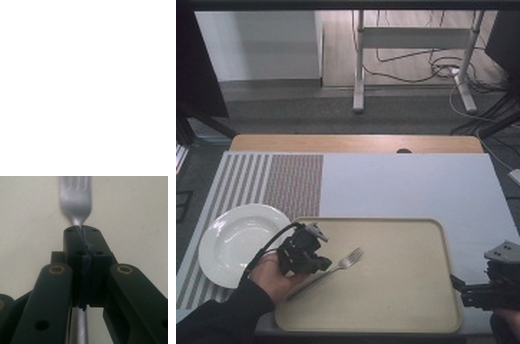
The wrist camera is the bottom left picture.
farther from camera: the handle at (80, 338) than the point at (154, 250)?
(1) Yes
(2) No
(2) No
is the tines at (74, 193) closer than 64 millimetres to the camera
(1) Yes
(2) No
(2) No
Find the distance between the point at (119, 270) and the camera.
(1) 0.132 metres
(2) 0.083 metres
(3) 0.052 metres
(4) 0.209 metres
(2) 0.083 metres
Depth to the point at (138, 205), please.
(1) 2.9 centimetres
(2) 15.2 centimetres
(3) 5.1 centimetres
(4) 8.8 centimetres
(2) 15.2 centimetres
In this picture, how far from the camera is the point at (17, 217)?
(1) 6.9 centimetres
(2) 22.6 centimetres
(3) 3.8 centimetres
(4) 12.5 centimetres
(4) 12.5 centimetres
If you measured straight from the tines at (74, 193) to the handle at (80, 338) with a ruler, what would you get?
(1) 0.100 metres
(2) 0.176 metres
(1) 0.100 metres
